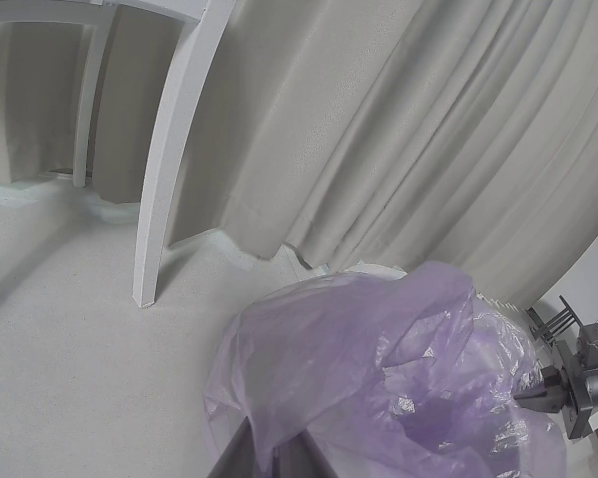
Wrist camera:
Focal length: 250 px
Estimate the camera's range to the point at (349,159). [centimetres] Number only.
52.1
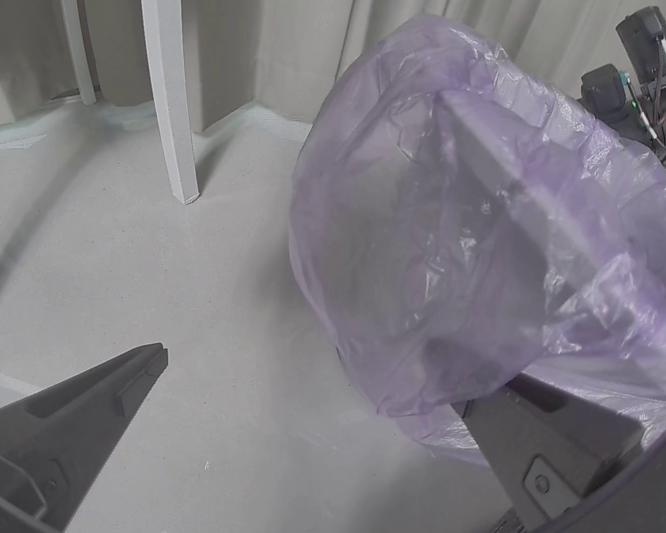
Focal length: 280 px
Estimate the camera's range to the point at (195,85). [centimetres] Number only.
30.1
